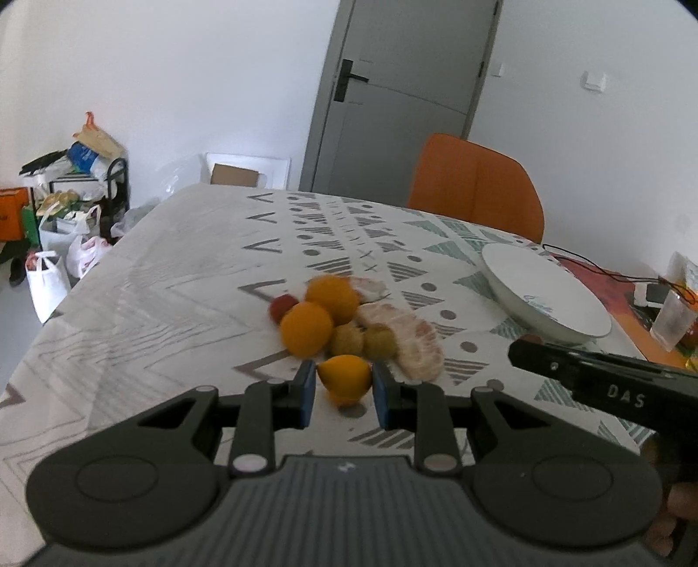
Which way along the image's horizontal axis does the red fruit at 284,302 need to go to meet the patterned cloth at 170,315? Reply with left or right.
Left.
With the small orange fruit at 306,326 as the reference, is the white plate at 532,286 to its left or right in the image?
Right.
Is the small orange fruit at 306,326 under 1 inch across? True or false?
False.
